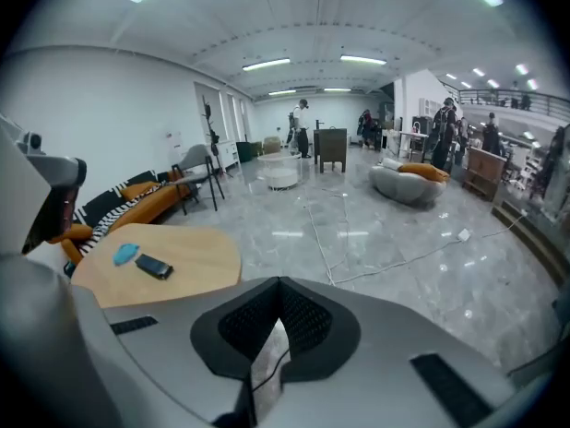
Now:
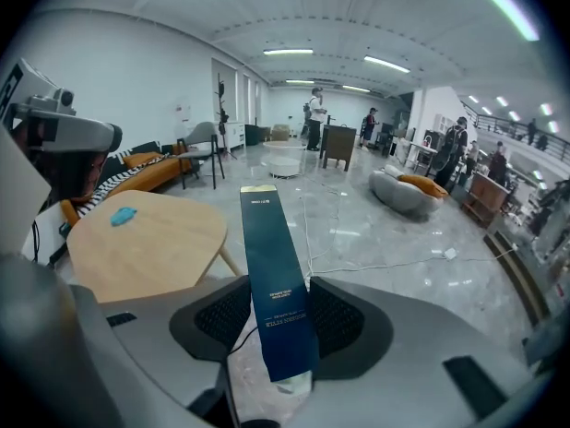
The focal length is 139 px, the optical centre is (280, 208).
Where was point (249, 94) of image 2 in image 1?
[235, 112]
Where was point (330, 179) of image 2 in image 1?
[330, 183]
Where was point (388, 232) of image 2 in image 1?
[400, 226]
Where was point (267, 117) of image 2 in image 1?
[256, 132]
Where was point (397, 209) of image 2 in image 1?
[404, 201]
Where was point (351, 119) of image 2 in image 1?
[338, 120]
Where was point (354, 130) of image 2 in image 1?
[345, 130]
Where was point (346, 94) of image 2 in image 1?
[328, 97]
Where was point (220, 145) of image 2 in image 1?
[215, 166]
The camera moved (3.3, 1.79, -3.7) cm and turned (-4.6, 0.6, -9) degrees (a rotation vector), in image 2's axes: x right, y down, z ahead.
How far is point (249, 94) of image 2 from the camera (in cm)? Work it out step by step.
In image 1: (235, 112)
Lens distortion: too large to triangulate
Depth by eye ≈ 432.0 cm
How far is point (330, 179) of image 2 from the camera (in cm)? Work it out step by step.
In image 1: (330, 183)
Lens distortion: small
Without the rotation = (330, 183) rotated by (4.6, -0.6, 9) degrees = (333, 180)
Shift in x = 333 - 330 = 3 px, too small to triangulate
Depth by eye ≈ 197.5 cm
